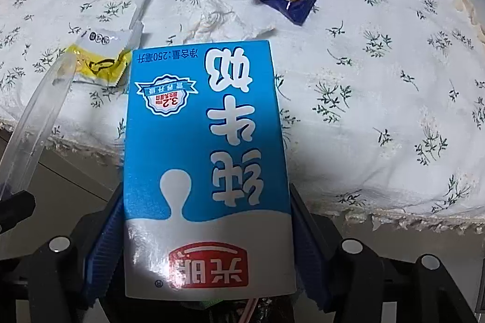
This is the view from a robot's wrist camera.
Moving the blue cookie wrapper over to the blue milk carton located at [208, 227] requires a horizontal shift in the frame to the left.
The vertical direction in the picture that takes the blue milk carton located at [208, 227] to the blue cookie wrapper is up.
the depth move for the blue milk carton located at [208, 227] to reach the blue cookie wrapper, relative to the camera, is farther
